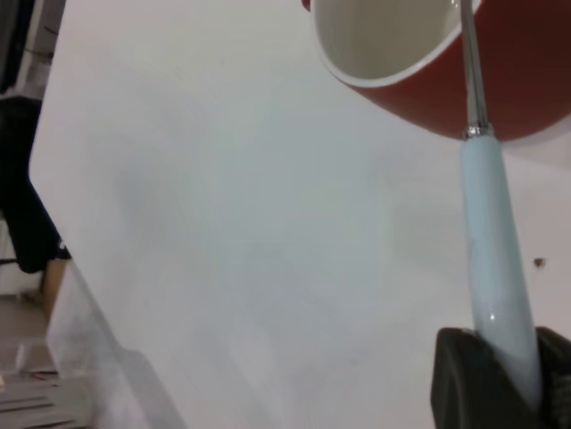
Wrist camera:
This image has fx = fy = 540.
### Let me know the depth of the point at (312, 351). Answer in mm.
312 mm

### which one closer to camera, the handle at (496, 260) or the red cup at (508, 88)?
the handle

### is the point at (171, 29) more distant from the lens than the point at (414, 393)
(yes/no)
yes

### I'm trying to tell which is farther from the camera, the point at (399, 113) or the point at (359, 215).
the point at (359, 215)

### Estimate how far from the lens the point at (378, 242) is. Answer in mm.
282 mm

### Work out how far the point at (201, 148) is from the camera's viewpoint. Answer in mm.
425 mm

